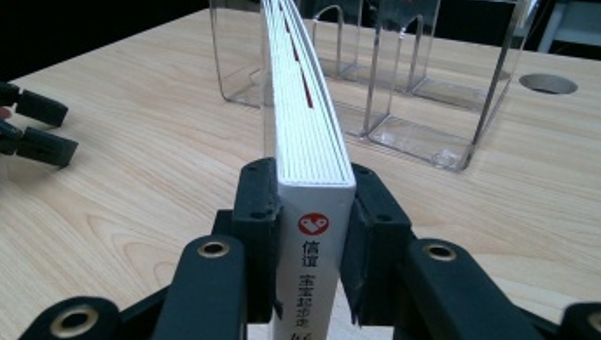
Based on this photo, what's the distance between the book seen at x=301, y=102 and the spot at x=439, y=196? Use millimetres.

Approximately 184 mm

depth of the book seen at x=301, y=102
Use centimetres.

Approximately 11.3 cm

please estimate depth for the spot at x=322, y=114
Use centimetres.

Approximately 10.4 cm

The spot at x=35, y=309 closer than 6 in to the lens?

No

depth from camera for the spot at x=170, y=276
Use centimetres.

Approximately 21.5 cm

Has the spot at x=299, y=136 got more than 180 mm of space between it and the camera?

No

